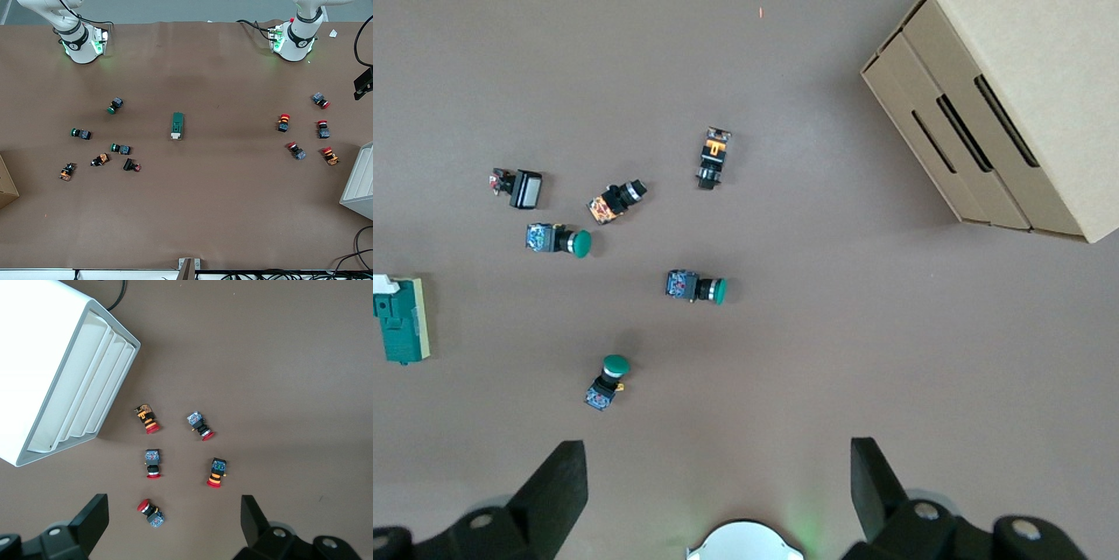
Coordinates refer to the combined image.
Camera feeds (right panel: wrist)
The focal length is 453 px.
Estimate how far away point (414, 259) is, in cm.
64.1
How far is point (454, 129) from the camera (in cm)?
60.4
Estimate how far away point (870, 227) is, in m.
0.62
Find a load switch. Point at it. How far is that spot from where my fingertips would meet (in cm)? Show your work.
Where the fingertips would meet: pixel (718, 445), depth ≈ 16.4 cm
Load switch: pixel (402, 318), depth ≈ 62.6 cm
Ahead = object depth - fingertip depth = 62.6 - 16.4 = 46.2 cm
Right of the fingertips ≈ -47.4 cm
Down from the fingertips ≈ -0.8 cm
Total distance = sqrt(ahead^2 + right^2 + down^2) = sqrt(46.2^2 + (-47.4)^2 + (-0.8)^2) = 66.2 cm
